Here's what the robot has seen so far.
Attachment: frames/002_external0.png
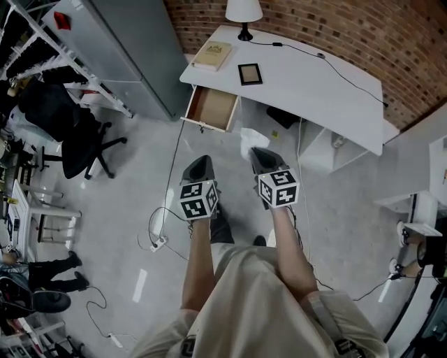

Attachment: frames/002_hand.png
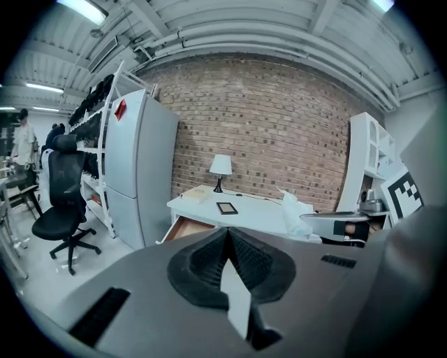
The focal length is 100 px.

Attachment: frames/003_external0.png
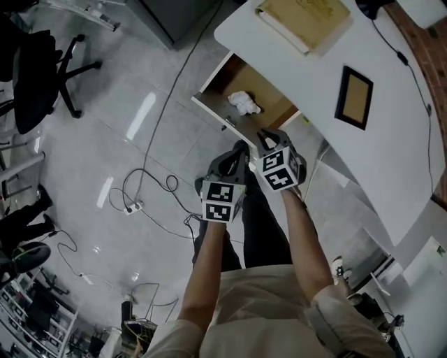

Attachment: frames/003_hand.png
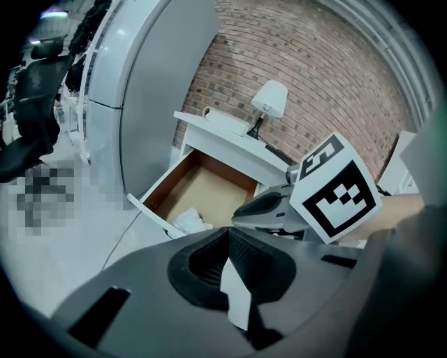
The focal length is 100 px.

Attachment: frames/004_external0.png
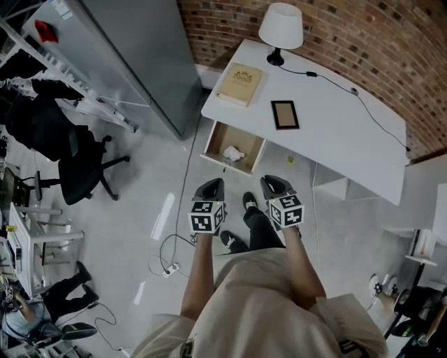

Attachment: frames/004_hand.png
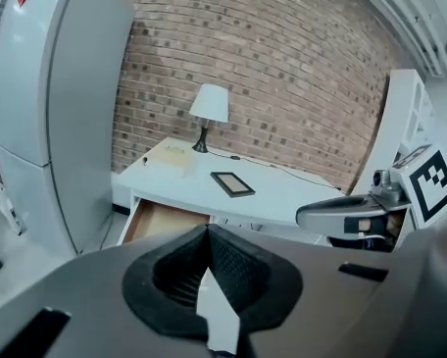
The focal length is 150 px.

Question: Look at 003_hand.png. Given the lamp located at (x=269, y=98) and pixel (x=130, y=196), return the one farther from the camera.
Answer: The lamp located at (x=269, y=98).

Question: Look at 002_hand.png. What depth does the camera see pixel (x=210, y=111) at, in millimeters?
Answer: 1069 mm.

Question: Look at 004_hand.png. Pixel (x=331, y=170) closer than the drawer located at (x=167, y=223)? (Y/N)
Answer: N.

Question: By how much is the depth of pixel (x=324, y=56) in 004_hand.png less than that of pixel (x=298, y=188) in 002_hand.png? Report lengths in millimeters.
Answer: 305 mm.

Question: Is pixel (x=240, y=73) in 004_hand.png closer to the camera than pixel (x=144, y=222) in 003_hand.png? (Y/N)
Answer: N.

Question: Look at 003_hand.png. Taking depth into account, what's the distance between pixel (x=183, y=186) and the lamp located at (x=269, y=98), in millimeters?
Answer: 624 mm.

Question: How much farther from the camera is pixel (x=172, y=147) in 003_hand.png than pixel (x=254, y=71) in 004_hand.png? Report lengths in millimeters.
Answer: 164 mm.

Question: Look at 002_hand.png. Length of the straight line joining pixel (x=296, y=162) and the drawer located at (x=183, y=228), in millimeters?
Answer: 1267 mm.

